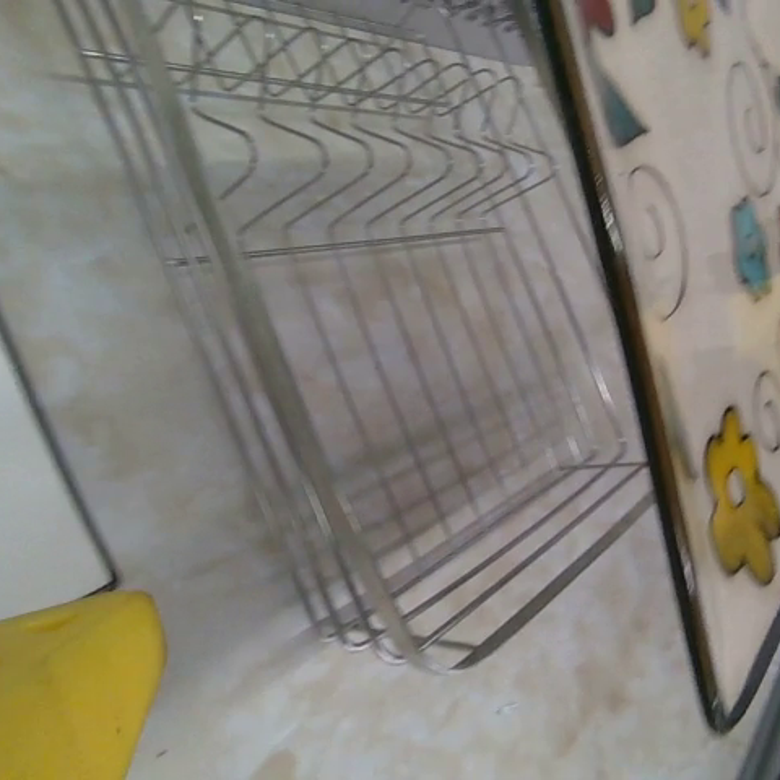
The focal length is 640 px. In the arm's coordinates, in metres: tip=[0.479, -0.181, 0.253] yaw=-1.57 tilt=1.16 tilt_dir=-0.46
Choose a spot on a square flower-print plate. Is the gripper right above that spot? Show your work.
Square flower-print plate: pixel (686, 112)
Going straight down, the gripper lands at: (40, 695)
Offset right in the image ≈ 0.052 m
Offset up in the image ≈ 0.139 m
Image right, in the arm's axes = (cos(yaw), sin(yaw)) = (cos(-1.57), sin(-1.57)) = (0.001, -1.000)
Image up, in the arm's axes = (-sin(yaw), cos(yaw)) = (1.000, 0.001)
Move = offset right × image right + offset up × image up = 0.052 × (0.001, -1.000) + 0.139 × (1.000, 0.001) = (0.139, -0.052) m
Goal = tip + move = (0.479, -0.181) + (0.139, -0.052) = (0.618, -0.233) m
Distance to move = √(0.139² + (-0.052)²) = 0.148 m
Lined up (within 0.02 m)? 0.148 ≥ 0.02, so no
